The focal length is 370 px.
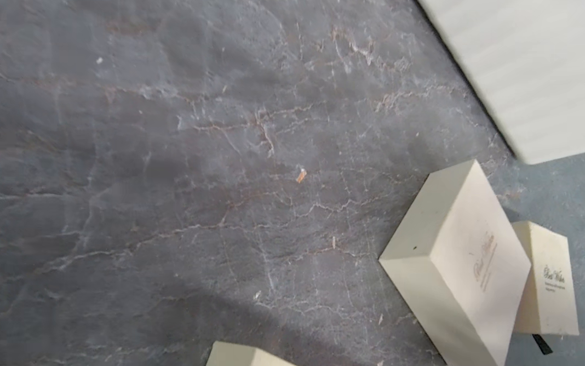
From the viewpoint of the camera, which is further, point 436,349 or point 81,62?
point 436,349

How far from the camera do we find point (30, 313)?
11.7 centimetres

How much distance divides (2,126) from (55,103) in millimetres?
19

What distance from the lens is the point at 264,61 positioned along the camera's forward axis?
206mm

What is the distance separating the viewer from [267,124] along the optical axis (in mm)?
196

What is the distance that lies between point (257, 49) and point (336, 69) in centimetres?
5.9

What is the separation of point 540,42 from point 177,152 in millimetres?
277

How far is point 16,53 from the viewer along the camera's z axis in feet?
0.45

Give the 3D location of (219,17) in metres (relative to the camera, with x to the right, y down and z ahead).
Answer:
(-0.037, -0.077, 0.195)

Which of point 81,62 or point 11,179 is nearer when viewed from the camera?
point 11,179

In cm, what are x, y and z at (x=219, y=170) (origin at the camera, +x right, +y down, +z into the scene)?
(-3.4, -0.5, 17.3)

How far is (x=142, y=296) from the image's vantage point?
138 millimetres

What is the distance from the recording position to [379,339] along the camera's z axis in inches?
8.18

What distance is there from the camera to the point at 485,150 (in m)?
0.34

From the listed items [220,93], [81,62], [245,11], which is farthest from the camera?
[245,11]

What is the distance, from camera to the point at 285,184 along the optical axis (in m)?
0.19

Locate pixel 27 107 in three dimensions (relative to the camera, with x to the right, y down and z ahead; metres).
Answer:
(-0.094, -0.024, 0.133)

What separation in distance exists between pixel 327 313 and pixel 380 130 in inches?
4.87

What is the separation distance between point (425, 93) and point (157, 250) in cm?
23.9

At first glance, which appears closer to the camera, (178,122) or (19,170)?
(19,170)

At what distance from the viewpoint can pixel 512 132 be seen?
35.1cm

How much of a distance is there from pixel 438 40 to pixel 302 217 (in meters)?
0.22

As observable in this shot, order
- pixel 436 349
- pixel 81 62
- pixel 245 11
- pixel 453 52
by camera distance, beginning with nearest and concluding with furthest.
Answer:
pixel 81 62
pixel 245 11
pixel 436 349
pixel 453 52
